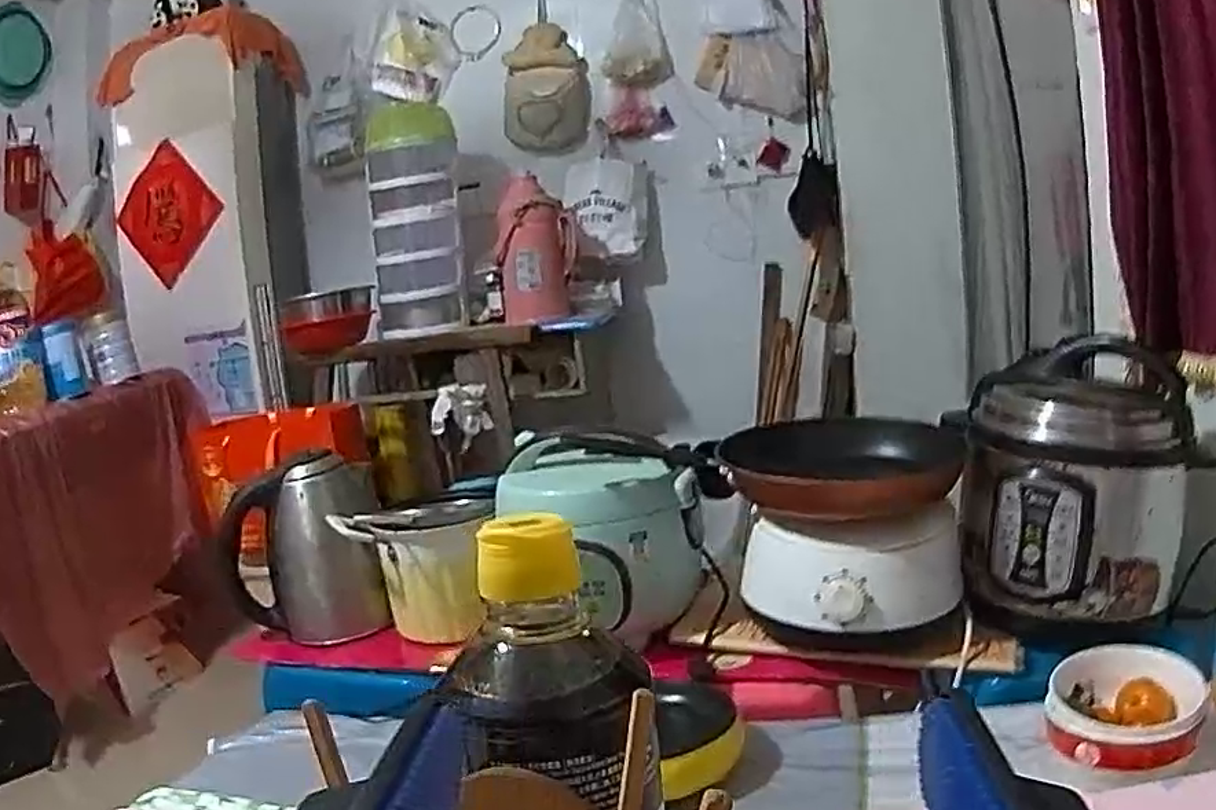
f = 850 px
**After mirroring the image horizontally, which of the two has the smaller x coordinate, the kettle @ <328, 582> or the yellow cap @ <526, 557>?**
the yellow cap

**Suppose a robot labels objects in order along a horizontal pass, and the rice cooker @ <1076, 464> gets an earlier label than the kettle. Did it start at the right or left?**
right

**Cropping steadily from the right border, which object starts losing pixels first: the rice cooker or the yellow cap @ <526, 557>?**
the rice cooker

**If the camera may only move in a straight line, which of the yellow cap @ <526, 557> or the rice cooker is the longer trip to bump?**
the rice cooker

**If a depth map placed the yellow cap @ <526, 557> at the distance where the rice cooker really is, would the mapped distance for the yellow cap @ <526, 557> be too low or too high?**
too high

